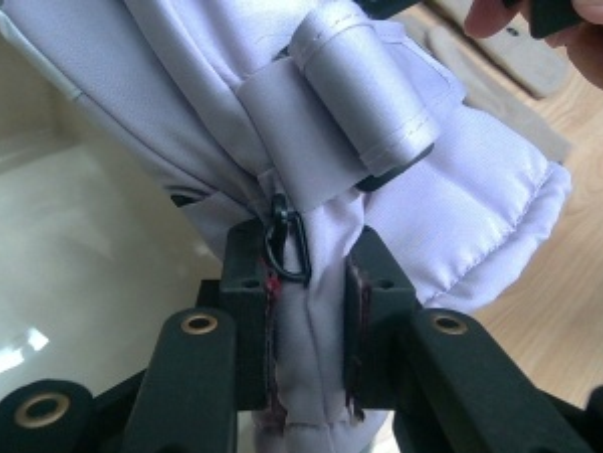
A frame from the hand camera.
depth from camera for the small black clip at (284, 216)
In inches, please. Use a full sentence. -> The depth of the small black clip at (284, 216) is 3.6 inches.
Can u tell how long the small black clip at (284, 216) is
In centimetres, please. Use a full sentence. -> Measured end to end, the small black clip at (284, 216) is approximately 1.8 centimetres.
